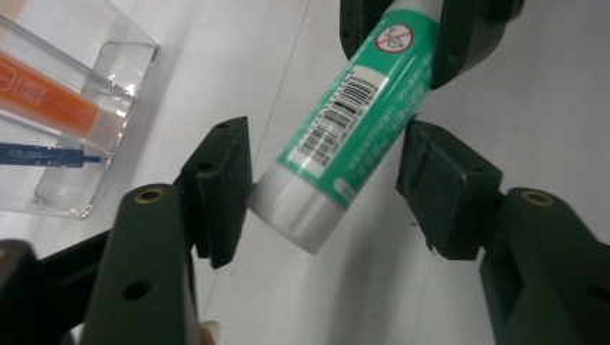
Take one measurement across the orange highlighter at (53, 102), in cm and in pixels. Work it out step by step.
Physical size ≈ 2.3 cm
Endpoints: (42, 124), (63, 87)
Size in the image = √((63 - 42)² + (124 - 87)²) = 43 px
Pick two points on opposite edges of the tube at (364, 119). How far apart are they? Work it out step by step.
Physical size ≈ 2.2 cm
Endpoints: (328, 92), (393, 141)
Size in the image = √((393 - 328)² + (141 - 92)²) = 81 px
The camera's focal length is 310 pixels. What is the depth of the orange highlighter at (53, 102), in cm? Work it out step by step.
Distance = focal length · physical size / size in the image = 310 · 2.3 / 43 = 16.6 cm
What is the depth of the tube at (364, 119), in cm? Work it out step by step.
Distance = focal length · physical size / size in the image = 310 · 2.2 / 81 = 8.4 cm
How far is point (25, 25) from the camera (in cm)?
28.1
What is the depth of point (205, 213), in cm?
7.9
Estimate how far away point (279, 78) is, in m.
0.175
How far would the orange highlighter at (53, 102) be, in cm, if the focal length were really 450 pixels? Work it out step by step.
Distance = focal length · physical size / size in the image = 450 · 2.3 / 43 = 24.1 cm
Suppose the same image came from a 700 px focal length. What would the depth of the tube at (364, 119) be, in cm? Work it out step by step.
Distance = focal length · physical size / size in the image = 700 · 2.2 / 81 = 19.0 cm
